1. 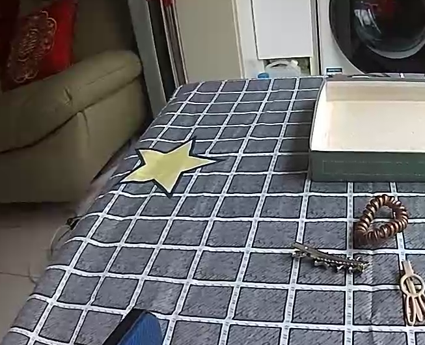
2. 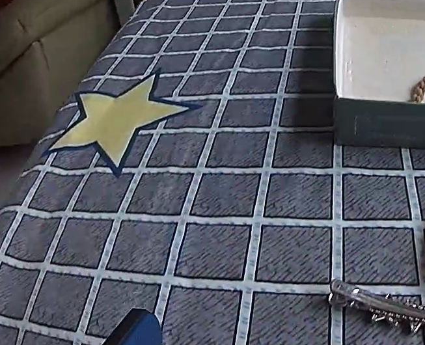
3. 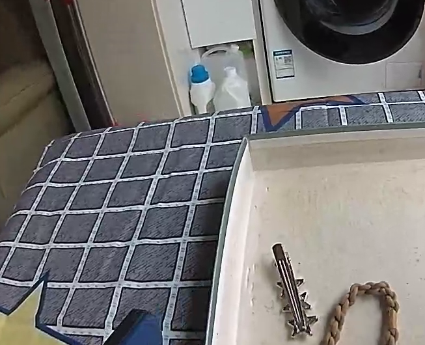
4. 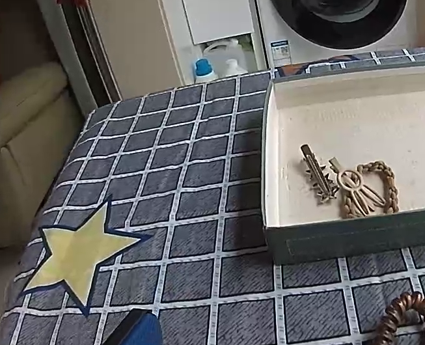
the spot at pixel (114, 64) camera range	117 centimeters.
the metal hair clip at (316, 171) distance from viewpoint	31 centimeters.
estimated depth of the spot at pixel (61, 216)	38 centimeters.
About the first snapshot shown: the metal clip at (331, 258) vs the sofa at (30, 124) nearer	The metal clip.
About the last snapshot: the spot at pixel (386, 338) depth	18 centimeters.
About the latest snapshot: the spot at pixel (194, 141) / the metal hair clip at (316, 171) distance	15 centimeters.
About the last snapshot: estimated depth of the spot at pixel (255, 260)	27 centimeters.
